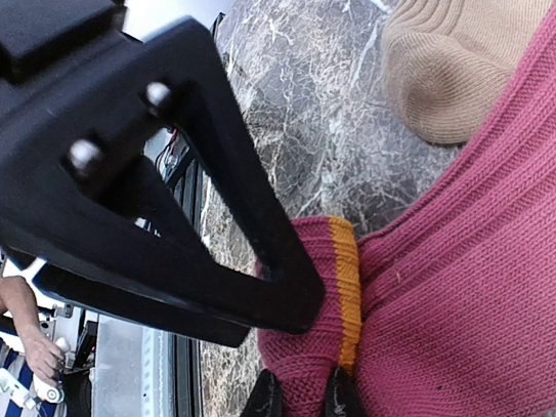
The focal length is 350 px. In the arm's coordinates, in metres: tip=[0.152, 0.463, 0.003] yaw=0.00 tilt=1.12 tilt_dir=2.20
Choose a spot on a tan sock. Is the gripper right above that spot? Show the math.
Tan sock: pixel (459, 31)
Going straight down, the gripper lands at: (334, 379)
Error right in the picture: about 0.061 m
Error up in the picture: about 0.099 m
Picture right, in the arm's axes = (cos(yaw), sin(yaw)) = (cos(0.00), sin(0.00)) = (1.000, 0.000)
Picture up, in the arm's axes = (-sin(yaw), cos(yaw)) = (0.000, 1.000)
Move = error right * picture right + error up * picture up = 0.061 * (1.000, 0.000) + 0.099 * (0.000, 1.000) = (0.061, 0.099) m
New position = tip + move = (0.152, 0.463) + (0.061, 0.099) = (0.213, 0.562) m
Distance to move = sqrt(0.061^2 + 0.099^2) = 0.116 m
Lined up (within 0.02 m)? 0.116 >= 0.02, so no
